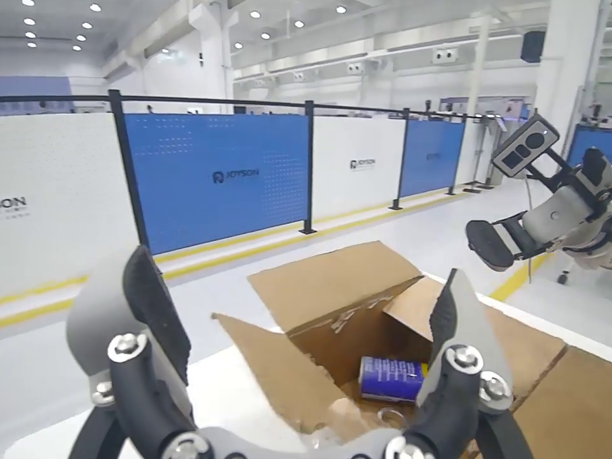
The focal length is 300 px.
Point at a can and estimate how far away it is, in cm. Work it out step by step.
Location: (391, 377)
Opposite edges: (390, 402), (394, 360)
Apparent span = sqrt((394 - 390)^2 + (402 - 360)^2) = 42 px
Real span ≈ 6.5 cm
Distance from the camera = focal length * real span / apparent span = 300 * 6.5 / 42 = 46.4 cm
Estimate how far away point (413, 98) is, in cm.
731.4
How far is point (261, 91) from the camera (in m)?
6.863
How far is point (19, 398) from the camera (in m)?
1.193
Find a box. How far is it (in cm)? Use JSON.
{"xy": [582, 403], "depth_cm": 28.8}
